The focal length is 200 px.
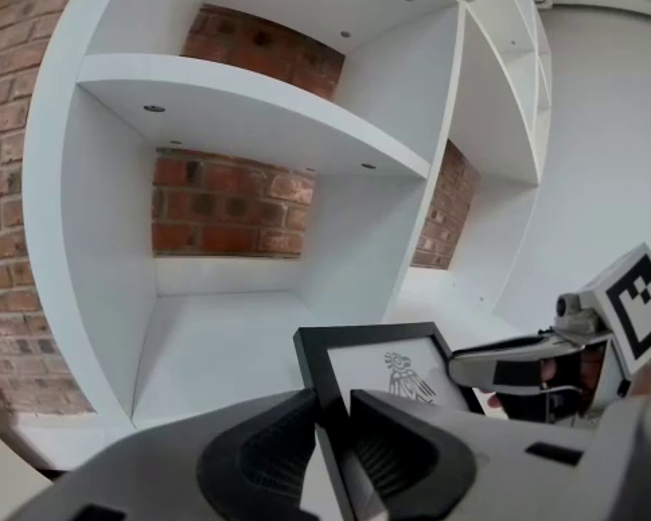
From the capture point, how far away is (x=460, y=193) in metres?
0.82

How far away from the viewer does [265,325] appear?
282 millimetres

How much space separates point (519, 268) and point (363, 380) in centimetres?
82.1

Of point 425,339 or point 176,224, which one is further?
point 176,224

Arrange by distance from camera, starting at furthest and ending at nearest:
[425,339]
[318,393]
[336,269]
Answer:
1. [336,269]
2. [425,339]
3. [318,393]

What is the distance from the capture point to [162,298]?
0.28 metres

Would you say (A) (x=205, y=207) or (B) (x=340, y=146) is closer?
(B) (x=340, y=146)

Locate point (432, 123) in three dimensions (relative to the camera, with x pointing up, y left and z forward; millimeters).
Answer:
(138, -102, 170)

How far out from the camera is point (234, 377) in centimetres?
18.1

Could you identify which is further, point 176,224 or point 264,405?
point 176,224

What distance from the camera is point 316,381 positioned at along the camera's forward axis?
101mm

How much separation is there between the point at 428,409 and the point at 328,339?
70mm

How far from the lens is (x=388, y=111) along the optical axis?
8.56 inches

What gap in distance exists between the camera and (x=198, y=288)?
316 millimetres

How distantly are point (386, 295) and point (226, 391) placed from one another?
19.3cm

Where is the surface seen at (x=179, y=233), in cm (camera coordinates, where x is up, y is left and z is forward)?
(5.9, 27.8, 34.6)

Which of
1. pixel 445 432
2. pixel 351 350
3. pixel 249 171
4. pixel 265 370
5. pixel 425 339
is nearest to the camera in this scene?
pixel 445 432

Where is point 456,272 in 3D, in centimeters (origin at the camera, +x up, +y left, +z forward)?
(-3.8, -55.1, 76.5)

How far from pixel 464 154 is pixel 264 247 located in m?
0.72

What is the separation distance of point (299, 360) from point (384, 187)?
0.20 m

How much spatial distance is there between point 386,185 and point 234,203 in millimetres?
299

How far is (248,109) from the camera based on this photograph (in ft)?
0.35

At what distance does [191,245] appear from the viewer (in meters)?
0.36
